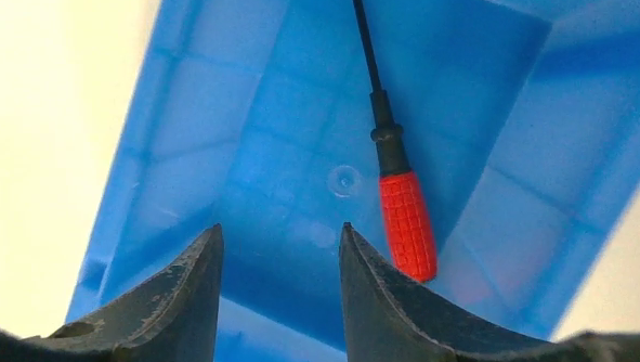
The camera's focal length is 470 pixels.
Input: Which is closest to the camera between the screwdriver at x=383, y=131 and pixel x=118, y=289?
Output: pixel x=118, y=289
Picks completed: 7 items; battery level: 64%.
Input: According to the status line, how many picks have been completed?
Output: 7 items.
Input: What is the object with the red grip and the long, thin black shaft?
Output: It appears to be a screwdriver.
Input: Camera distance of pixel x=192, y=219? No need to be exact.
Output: 23 centimetres
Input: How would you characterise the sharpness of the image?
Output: Somewhat soft and slightly blurred.
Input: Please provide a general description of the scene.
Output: A blue plastic container rests on a pale surface and holds a single red and black hand tool. Two dark gripper fingers extend into view from the bottom edge of the image.
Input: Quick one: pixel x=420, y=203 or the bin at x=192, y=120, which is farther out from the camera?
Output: pixel x=420, y=203
